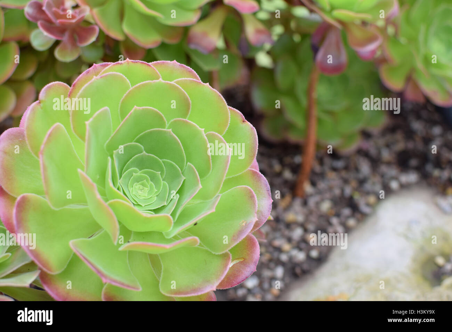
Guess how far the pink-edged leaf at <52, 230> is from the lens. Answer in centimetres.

36.7 cm

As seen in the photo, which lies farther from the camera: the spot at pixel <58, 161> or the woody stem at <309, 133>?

the woody stem at <309, 133>

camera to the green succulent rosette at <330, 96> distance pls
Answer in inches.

25.0 in

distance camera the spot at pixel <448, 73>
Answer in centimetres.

54.9 cm

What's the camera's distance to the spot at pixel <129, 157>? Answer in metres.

0.381 m

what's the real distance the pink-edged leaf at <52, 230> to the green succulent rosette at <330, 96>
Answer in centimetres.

35.1 cm

